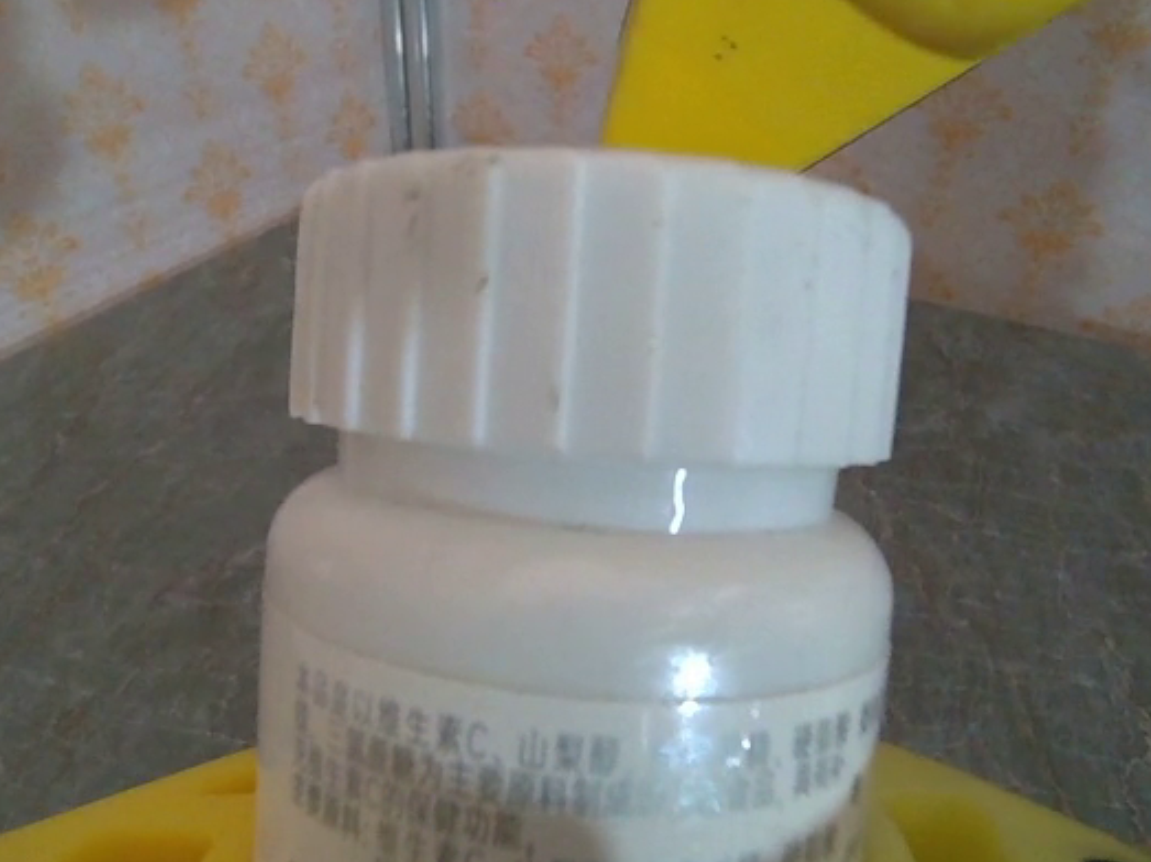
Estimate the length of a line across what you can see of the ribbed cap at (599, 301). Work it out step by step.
Real size ≈ 1.5 cm
Endpoints: (587, 458), (612, 151)
Apparent size = √((612 - 587)² + (458 - 151)²) = 308 px
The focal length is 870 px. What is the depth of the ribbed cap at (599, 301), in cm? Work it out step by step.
Distance from the camera = focal length × real size / apparent size = 870 × 1.5 / 308 = 4.2 cm
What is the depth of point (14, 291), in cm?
47.4
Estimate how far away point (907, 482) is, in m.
0.39
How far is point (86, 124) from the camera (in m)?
0.49
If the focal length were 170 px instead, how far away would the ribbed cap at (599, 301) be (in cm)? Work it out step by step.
Distance from the camera = focal length × real size / apparent size = 170 × 1.5 / 308 = 0.8 cm
